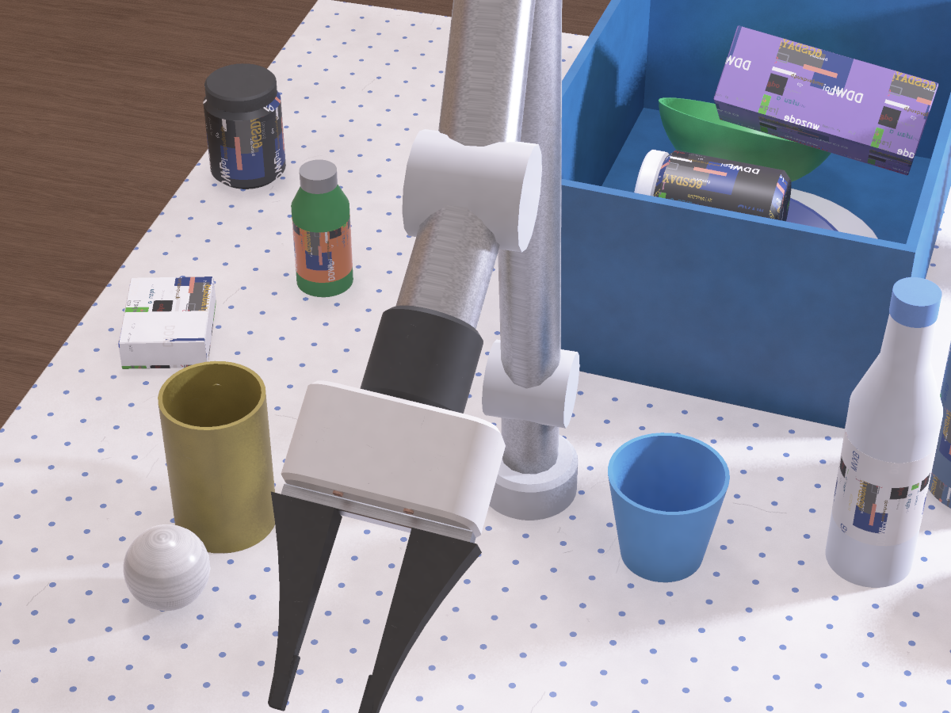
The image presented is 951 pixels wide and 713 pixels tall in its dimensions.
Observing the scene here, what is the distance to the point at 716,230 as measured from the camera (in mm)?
1346

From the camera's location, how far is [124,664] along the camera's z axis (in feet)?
4.042

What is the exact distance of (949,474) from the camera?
132.5 centimetres

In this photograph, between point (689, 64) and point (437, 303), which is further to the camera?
point (689, 64)

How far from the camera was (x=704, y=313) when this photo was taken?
139.3 centimetres

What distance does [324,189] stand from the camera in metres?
1.488

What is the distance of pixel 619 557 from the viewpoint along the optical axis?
1309 mm

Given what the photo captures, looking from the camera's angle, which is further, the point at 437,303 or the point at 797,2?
the point at 797,2

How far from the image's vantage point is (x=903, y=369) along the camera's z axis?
1.184 m

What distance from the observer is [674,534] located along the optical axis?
1.248 meters

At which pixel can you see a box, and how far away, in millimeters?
[167,322], 1473 millimeters

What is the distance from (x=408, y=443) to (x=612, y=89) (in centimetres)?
82.6

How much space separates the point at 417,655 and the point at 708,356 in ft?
1.121

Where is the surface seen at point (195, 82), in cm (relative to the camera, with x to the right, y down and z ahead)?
(-46.7, -45.6, 313.1)

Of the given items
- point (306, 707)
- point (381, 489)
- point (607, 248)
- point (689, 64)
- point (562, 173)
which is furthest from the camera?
point (689, 64)

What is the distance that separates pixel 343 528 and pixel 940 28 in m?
0.702

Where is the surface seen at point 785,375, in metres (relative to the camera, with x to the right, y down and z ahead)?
(0.232, 0.015, 1.403)

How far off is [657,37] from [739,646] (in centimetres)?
67.8

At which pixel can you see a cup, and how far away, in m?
(666, 487), 1.315 m
